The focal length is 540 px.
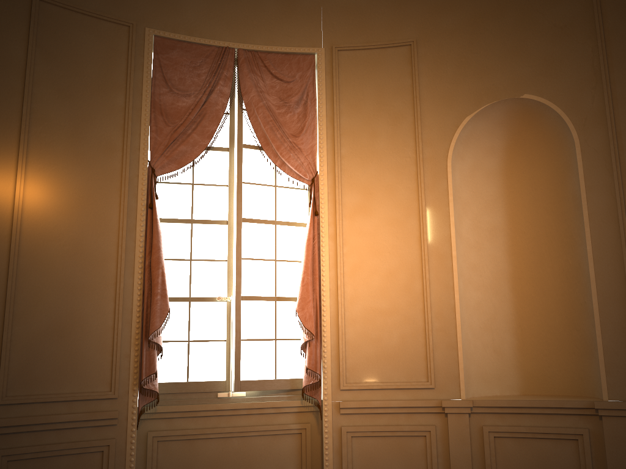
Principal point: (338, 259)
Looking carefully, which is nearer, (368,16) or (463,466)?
(463,466)

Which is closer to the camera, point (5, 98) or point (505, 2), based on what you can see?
point (5, 98)

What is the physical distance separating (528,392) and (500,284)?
2.85 ft

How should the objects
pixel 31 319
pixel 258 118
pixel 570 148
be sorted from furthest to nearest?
pixel 258 118
pixel 570 148
pixel 31 319

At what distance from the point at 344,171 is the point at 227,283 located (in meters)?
1.29

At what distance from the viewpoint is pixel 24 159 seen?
3600mm

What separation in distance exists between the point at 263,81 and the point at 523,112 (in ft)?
6.92

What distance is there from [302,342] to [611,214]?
7.73ft

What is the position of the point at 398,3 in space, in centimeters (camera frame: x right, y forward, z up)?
(51, 457, 216)

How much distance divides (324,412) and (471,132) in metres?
2.50

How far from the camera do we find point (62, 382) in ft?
11.6

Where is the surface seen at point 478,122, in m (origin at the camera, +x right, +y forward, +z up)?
(1.13, 4.36, 1.10)

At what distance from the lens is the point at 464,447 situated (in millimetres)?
3823

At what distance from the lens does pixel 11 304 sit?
3424 mm

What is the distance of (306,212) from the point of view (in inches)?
179

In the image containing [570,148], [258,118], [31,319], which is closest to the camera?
[31,319]

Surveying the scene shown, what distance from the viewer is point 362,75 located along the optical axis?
4501 mm

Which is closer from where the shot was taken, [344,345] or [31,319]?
[31,319]

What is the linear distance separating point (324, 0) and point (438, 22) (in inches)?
38.8

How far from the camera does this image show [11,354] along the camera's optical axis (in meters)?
3.40

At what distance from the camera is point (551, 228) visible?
427 cm

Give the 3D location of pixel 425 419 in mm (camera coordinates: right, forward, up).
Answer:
(641, 3962, -1168)

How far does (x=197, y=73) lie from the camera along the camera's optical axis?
14.2 ft
